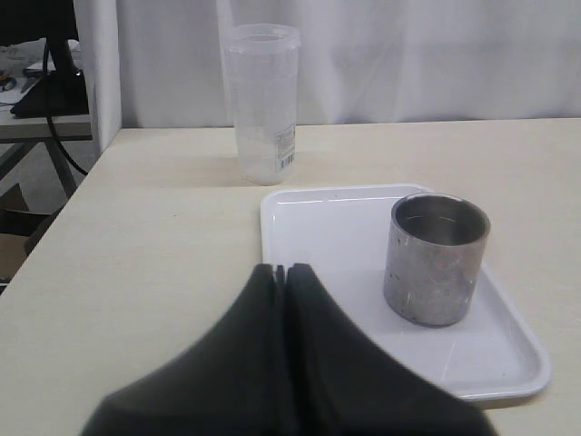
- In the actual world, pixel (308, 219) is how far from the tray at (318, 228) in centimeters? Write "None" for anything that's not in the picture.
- 1.8 cm.
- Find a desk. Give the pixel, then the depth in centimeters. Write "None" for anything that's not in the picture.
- (42, 124), 71.7 cm
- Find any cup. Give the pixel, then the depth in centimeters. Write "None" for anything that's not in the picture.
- (436, 259), 32.0 cm
